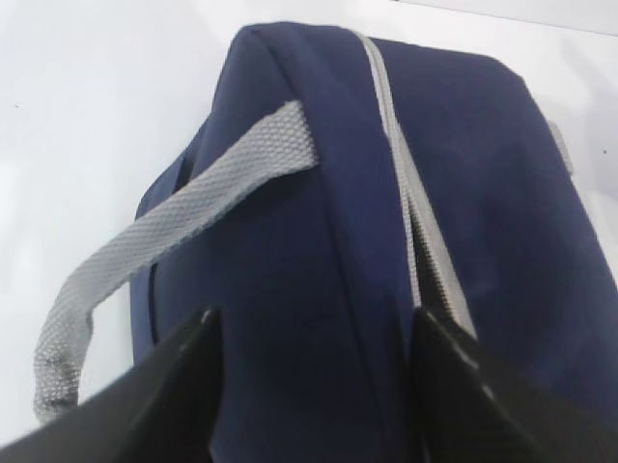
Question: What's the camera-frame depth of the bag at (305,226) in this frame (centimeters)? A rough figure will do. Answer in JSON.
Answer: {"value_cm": 12}

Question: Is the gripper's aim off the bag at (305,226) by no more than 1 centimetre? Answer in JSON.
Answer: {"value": false}

